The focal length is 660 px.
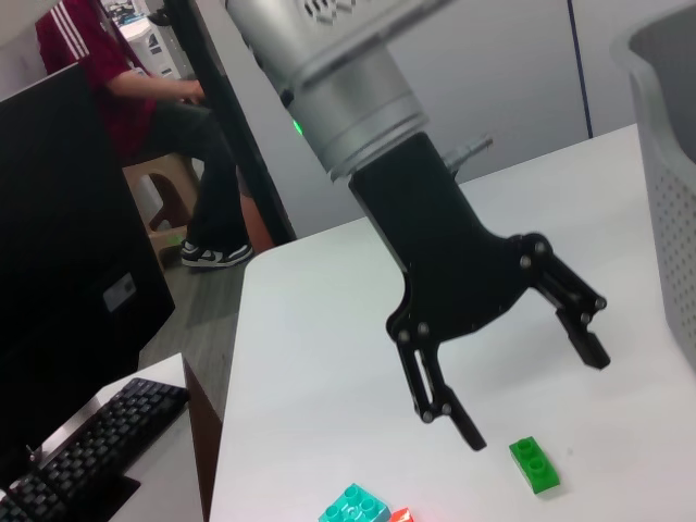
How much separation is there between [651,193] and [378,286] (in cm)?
27.6

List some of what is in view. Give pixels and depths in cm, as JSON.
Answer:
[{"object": "small green studded plastic block", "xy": [537, 462], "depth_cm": 36.8}]

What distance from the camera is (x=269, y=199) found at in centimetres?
115.0

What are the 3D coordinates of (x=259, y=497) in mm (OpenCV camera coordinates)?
(-62, 151, 431)

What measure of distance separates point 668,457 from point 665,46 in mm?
228

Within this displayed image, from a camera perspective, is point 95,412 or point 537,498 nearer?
point 537,498

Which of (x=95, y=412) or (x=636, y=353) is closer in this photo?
(x=636, y=353)

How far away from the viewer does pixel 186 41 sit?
1006 mm

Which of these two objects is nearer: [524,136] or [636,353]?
[636,353]

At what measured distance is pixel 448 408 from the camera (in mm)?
333

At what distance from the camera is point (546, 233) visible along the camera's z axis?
574 millimetres

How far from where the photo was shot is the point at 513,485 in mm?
375

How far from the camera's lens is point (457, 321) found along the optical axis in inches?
12.28

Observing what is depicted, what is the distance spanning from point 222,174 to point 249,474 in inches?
72.15

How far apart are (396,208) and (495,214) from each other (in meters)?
0.356

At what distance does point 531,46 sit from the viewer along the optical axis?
0.729 m

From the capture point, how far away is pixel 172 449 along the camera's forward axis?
0.827m

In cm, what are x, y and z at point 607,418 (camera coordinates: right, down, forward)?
(14.9, 9.0, 39.2)
